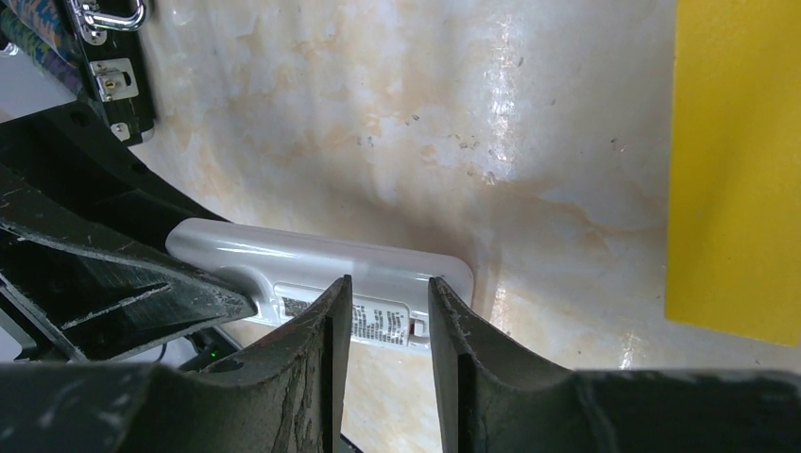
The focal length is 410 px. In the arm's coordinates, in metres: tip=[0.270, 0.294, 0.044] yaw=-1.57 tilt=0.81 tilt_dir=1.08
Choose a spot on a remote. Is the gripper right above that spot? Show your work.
Remote: at (312, 264)
Where the gripper would land: (397, 280)
Error right in the picture: about -0.030 m
Error up in the picture: about 0.001 m
Picture right, in the arm's axes = (cos(yaw), sin(yaw)) = (cos(-1.57), sin(-1.57)) = (0.001, -1.000)
Picture up, in the arm's axes = (-sin(yaw), cos(yaw)) = (1.000, 0.001)
Move = error right * picture right + error up * picture up = -0.030 * (0.001, -1.000) + 0.001 * (1.000, 0.001) = (0.001, 0.030) m
New position = tip + move = (0.270, 0.294) + (0.001, 0.030) = (0.271, 0.324) m
Length of the move = sqrt(0.001^2 + 0.030^2) = 0.030 m
Lined up (within 0.02 m)? 0.030 >= 0.02, so no
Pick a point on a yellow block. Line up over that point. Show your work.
Yellow block: at (737, 160)
Where the gripper would land: (397, 280)
Error right in the picture: about 0.081 m
Error up in the picture: about 0.064 m
Picture right, in the arm's axes = (cos(yaw), sin(yaw)) = (cos(-1.57), sin(-1.57)) = (0.001, -1.000)
Picture up, in the arm's axes = (-sin(yaw), cos(yaw)) = (1.000, 0.001)
Move = error right * picture right + error up * picture up = 0.081 * (0.001, -1.000) + 0.064 * (1.000, 0.001) = (0.064, -0.081) m
New position = tip + move = (0.270, 0.294) + (0.064, -0.081) = (0.334, 0.213) m
Length of the move = sqrt(0.064^2 + (-0.081)^2) = 0.103 m
Lined up already (within 0.02 m)? 0.103 >= 0.02, so no
